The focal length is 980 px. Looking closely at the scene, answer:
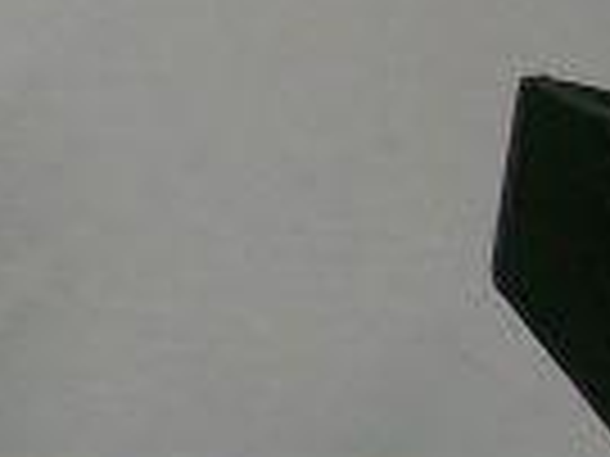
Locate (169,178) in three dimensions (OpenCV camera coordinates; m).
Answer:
(-0.028, -0.010, 0.205)

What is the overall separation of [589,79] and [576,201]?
0.675ft

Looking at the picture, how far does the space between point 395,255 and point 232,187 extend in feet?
0.132

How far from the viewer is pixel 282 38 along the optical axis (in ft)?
0.788

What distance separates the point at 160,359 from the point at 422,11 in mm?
133

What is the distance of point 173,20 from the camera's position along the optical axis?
22.5 centimetres

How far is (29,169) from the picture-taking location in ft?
0.614

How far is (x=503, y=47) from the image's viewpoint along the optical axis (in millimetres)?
282

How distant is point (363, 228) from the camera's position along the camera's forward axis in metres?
0.226

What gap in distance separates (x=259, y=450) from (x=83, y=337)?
0.127 ft

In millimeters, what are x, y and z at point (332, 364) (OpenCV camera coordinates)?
(4, 27, 206)

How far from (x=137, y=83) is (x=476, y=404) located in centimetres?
9.8

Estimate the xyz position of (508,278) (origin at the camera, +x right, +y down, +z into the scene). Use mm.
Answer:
(22, 5, 117)

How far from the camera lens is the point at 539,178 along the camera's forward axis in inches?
4.20

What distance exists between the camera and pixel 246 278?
204mm

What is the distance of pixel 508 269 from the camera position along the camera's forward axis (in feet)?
0.385

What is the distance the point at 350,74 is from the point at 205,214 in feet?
0.205

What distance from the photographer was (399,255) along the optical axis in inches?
8.98
